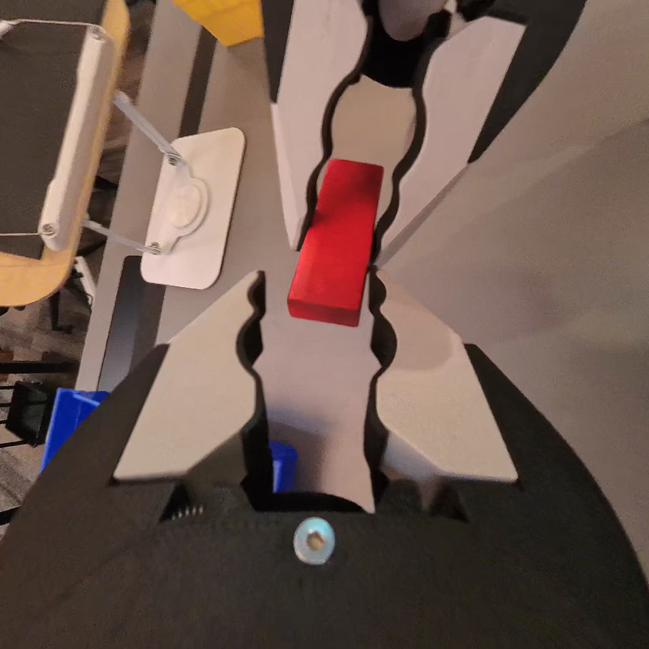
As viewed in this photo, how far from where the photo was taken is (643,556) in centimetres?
23.1

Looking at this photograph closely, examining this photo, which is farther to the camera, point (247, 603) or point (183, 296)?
point (183, 296)

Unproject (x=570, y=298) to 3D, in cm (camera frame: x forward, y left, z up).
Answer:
(26.0, -18.7, 2.1)

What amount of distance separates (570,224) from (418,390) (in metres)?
0.268

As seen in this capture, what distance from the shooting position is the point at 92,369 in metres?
0.547

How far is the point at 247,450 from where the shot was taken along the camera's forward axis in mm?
72

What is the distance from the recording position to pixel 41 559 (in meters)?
0.052

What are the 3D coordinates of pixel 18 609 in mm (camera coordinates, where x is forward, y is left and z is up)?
(47, 42, -39)

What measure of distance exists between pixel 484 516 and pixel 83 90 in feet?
1.378

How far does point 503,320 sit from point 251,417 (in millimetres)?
265

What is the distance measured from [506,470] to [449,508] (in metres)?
0.013

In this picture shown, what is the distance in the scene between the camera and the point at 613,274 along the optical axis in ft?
0.819

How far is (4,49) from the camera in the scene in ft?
0.945

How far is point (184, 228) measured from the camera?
1.524 ft

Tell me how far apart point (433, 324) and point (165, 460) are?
76mm

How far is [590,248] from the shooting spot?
25.7cm

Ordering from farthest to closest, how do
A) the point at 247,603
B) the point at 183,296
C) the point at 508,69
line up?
the point at 183,296 > the point at 508,69 > the point at 247,603

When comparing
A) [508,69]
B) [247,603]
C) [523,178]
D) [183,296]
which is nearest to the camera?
[247,603]

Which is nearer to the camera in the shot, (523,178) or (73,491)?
(73,491)

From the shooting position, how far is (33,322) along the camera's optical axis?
211.5 cm

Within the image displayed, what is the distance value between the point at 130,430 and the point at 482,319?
0.917 ft

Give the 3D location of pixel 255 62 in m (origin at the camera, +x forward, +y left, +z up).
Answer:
(0.446, 0.096, 0.364)

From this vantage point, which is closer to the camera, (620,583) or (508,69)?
(620,583)
